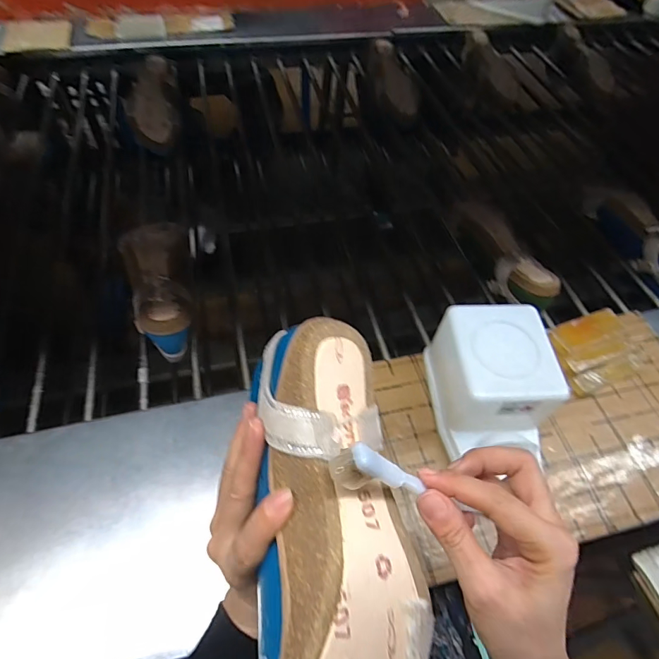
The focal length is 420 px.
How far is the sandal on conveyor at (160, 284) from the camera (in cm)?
58.9
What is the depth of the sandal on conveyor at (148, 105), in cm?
84.9
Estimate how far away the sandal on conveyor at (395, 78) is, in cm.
93.6
